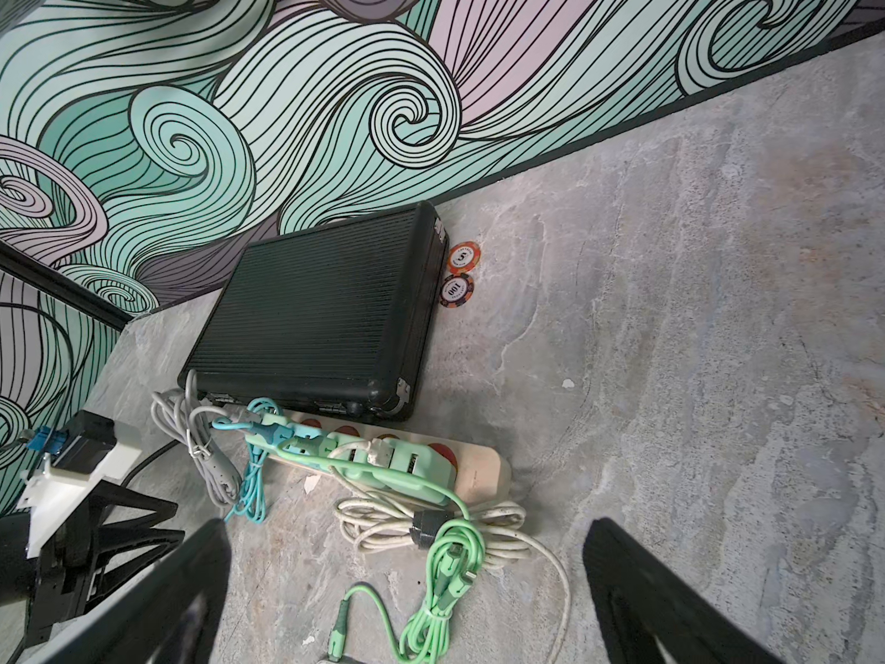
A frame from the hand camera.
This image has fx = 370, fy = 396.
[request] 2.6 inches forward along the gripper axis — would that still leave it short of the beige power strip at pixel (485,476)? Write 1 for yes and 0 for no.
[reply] 1
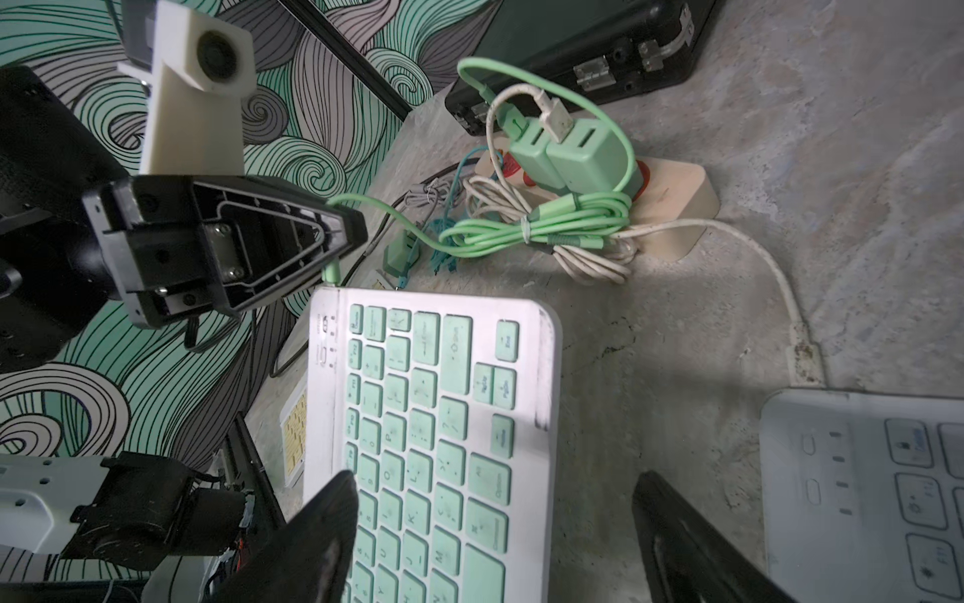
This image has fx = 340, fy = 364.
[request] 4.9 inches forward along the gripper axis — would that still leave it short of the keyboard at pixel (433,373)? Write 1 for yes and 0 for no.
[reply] 0
